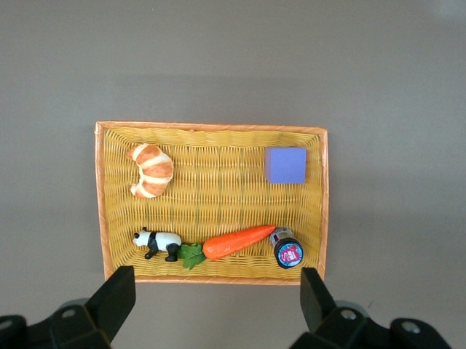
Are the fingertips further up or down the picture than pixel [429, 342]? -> Up
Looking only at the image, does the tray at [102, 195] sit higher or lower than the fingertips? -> Higher
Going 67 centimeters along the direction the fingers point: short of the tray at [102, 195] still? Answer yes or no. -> No
